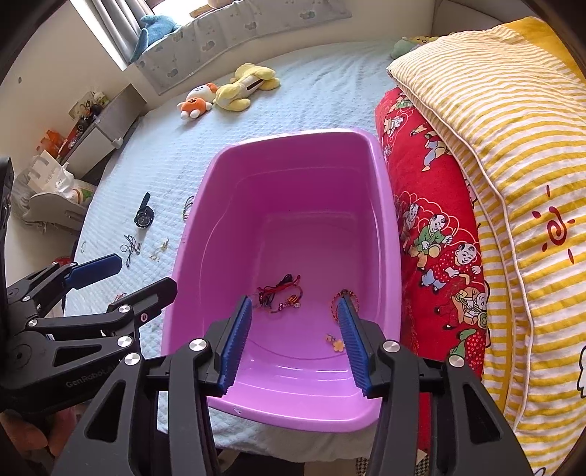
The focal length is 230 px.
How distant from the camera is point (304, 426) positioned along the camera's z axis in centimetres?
14.8

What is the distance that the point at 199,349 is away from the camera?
7.2 centimetres

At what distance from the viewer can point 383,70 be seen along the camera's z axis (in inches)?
25.41

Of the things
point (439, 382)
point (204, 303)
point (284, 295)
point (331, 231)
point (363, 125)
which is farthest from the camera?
point (363, 125)

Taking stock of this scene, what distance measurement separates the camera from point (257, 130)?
623mm

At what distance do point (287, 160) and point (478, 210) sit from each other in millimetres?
274

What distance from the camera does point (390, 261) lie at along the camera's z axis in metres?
0.197

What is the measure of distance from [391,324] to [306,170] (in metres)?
0.266

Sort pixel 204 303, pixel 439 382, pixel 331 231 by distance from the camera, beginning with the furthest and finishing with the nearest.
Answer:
pixel 331 231, pixel 204 303, pixel 439 382

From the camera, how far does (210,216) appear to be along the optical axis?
31.4 centimetres

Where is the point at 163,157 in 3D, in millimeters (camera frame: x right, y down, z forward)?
(-488, -312, 721)

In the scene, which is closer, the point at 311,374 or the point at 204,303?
the point at 204,303

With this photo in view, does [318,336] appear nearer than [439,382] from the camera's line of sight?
No

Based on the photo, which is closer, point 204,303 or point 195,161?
point 204,303

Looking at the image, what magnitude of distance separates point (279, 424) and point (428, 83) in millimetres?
390

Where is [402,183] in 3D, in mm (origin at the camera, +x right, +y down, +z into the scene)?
(144, -74, 270)

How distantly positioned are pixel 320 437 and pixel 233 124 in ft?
2.818

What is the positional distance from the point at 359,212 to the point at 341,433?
354mm

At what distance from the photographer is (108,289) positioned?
533 mm

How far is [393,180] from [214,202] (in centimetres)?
26.4

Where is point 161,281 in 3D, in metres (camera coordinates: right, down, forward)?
(-0.083, 0.026, 0.123)

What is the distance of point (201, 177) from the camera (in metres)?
0.596

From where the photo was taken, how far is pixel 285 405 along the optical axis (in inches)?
7.21
